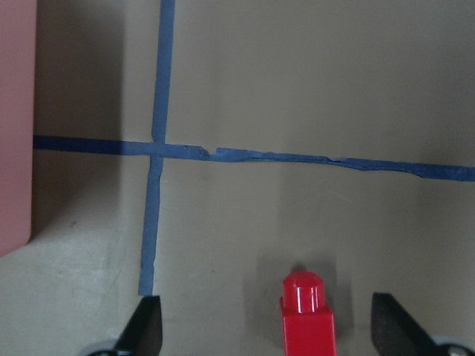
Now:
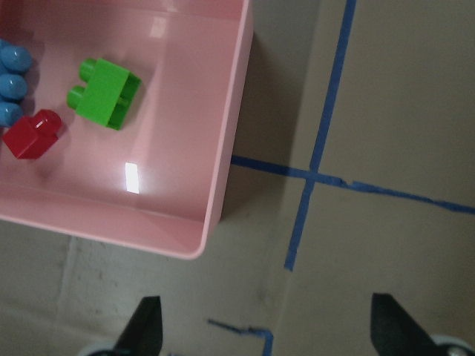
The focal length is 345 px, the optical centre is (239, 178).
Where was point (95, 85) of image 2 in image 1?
out of view
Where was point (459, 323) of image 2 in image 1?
hidden
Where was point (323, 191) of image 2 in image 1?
[177, 170]
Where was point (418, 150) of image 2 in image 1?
[300, 90]
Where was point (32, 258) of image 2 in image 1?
out of view
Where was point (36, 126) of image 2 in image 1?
out of view
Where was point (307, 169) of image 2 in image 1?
[149, 140]
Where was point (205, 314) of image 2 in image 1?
out of view
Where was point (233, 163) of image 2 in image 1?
[38, 148]
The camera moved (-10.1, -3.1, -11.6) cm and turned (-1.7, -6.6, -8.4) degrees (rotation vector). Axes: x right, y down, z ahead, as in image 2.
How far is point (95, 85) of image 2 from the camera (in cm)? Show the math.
Same point in image 1: out of view, so can't triangulate
Estimated depth ≈ 35.3 cm
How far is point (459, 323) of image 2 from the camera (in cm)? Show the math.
Same point in image 1: hidden, so can't triangulate
Estimated depth ≈ 34.7 cm
